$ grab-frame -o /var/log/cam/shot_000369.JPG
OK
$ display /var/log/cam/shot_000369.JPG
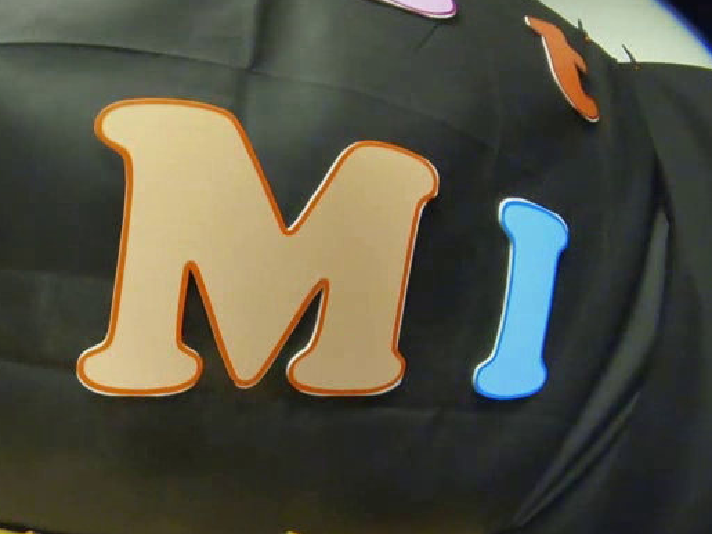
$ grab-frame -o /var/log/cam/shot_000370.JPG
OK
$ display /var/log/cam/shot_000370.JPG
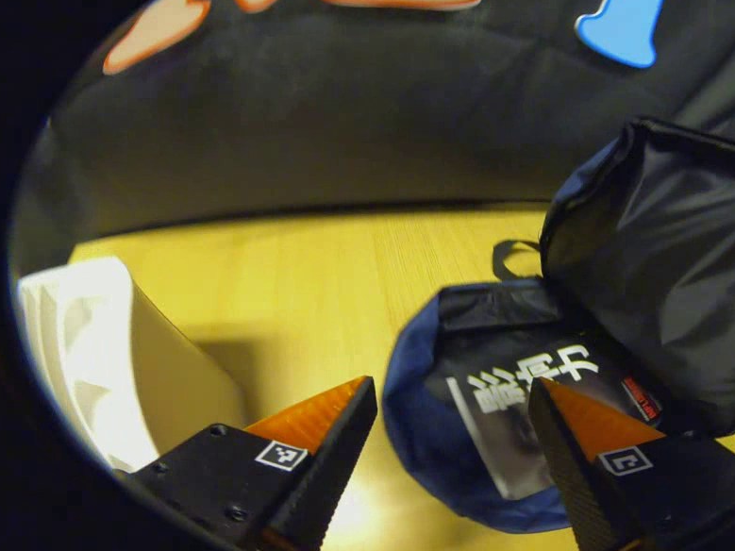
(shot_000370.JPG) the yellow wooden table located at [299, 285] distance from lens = 0.37 metres.
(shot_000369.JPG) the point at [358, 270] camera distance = 0.39 metres.
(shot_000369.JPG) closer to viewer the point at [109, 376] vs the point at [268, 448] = The point at [109, 376].
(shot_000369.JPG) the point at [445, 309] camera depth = 0.44 metres.
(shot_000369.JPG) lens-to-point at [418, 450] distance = 0.44 metres.
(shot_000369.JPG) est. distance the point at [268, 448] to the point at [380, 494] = 0.16 metres.
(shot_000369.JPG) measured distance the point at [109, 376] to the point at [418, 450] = 0.33 metres.
